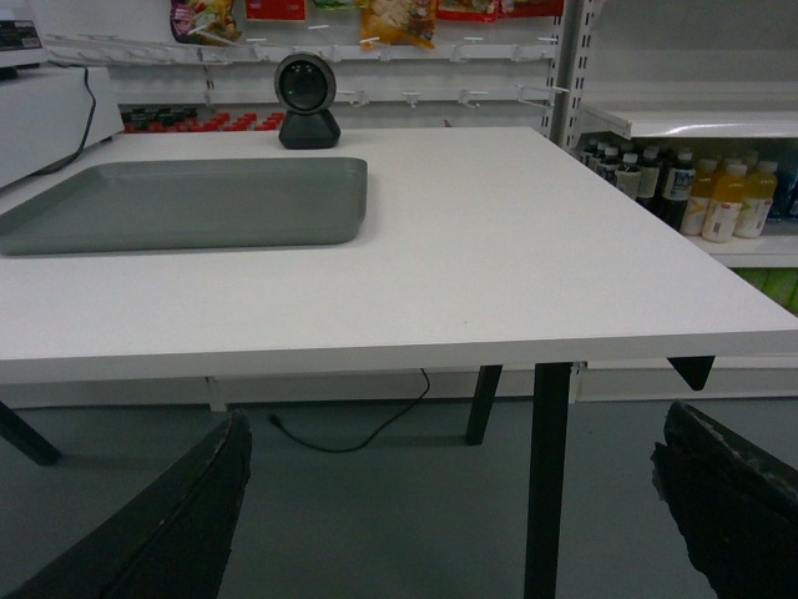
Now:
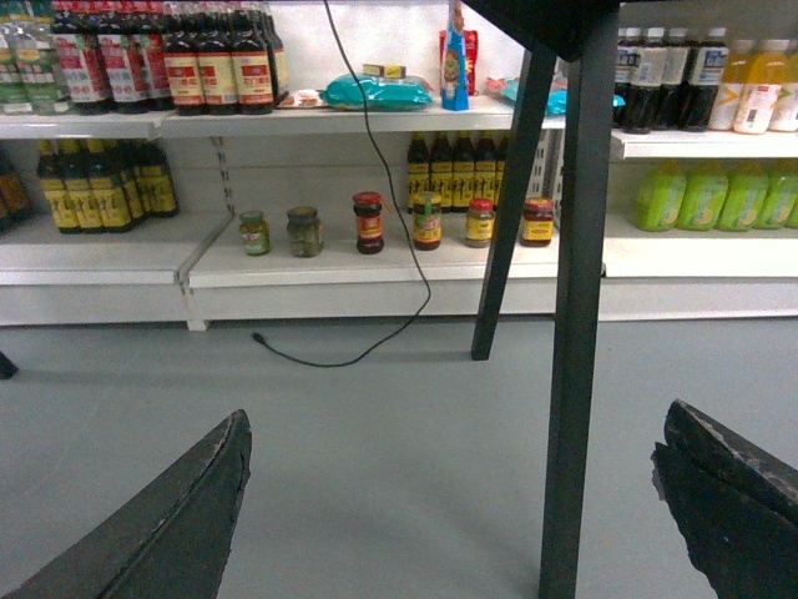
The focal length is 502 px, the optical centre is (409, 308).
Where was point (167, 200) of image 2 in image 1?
hidden
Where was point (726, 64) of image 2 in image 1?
[693, 182]
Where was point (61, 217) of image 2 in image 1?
hidden
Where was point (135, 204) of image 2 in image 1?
hidden
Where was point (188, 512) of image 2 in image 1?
on the gripper
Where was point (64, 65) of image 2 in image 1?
hidden
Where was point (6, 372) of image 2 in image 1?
[50, 458]
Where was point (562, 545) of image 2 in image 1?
out of view
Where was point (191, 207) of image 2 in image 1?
hidden
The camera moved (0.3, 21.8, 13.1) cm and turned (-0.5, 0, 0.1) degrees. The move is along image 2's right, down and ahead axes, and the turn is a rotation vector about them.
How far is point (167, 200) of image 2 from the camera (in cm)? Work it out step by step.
Match in image 1: hidden, so can't triangulate
Estimated depth: about 142.7 cm
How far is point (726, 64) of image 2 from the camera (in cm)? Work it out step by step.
Match in image 1: (693, 182)
Lens distortion: small
Without the rotation = (693, 182) rotated by (0.5, 0, -0.1) degrees = (693, 177)
Shift in y = 177 - 64 = 113 px
Pixels from centre = 177 - 308 = -131 px
Depth = (focal length * move down - pixels from centre * move ahead) / shift = (502 * 21.8 - (-131) * 13.1) / 113 = (10943.6 - (-1716.1)) / 113 = 12659.7 / 113 = 112.0 cm
